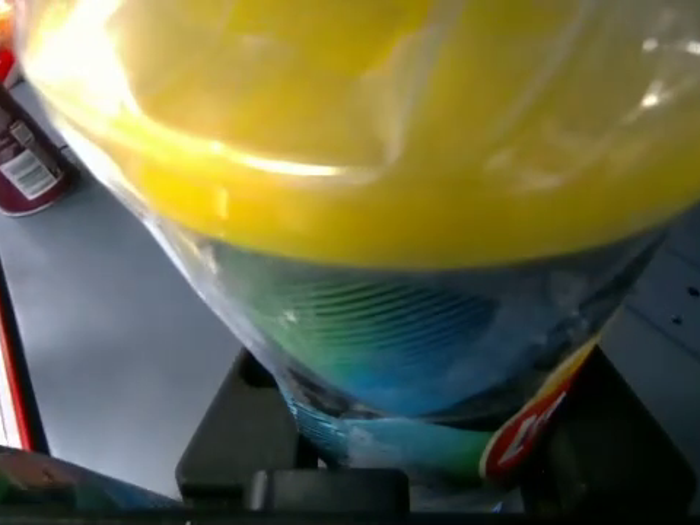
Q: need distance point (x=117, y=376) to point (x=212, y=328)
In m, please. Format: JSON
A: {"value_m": 0.057}
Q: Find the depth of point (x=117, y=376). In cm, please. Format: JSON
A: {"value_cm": 27.5}
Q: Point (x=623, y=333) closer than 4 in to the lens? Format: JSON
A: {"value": false}
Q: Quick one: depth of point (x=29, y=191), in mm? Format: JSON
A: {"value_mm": 374}
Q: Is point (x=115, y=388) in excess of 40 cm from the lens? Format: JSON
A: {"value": false}
